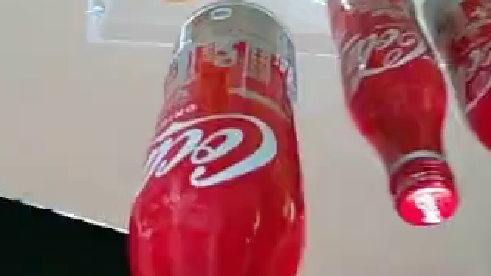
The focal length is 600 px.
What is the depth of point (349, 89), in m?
0.31
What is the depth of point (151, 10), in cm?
39.6
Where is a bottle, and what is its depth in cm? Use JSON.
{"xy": [391, 75], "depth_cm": 29.5}
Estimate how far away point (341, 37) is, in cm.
34.4
